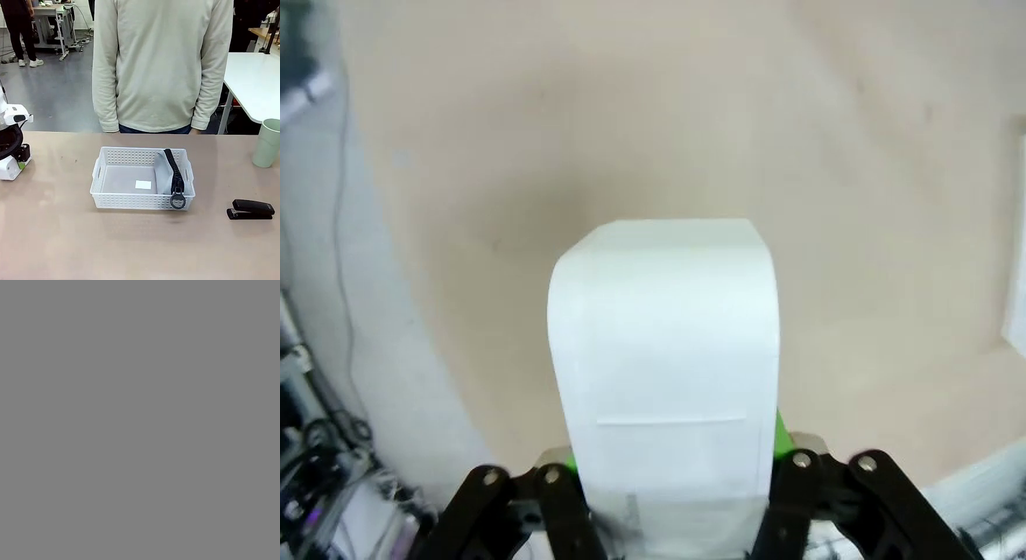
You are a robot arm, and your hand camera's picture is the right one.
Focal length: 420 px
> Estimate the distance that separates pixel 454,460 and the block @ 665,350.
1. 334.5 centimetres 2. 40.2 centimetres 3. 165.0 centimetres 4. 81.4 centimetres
3. 165.0 centimetres
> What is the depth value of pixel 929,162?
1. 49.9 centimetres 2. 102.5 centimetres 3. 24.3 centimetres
3. 24.3 centimetres
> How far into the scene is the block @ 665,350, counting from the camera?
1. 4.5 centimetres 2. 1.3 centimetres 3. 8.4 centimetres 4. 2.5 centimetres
3. 8.4 centimetres
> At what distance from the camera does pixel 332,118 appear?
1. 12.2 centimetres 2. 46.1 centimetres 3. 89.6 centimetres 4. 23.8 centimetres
3. 89.6 centimetres
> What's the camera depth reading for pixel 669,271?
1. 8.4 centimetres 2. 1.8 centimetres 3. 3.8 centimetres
1. 8.4 centimetres
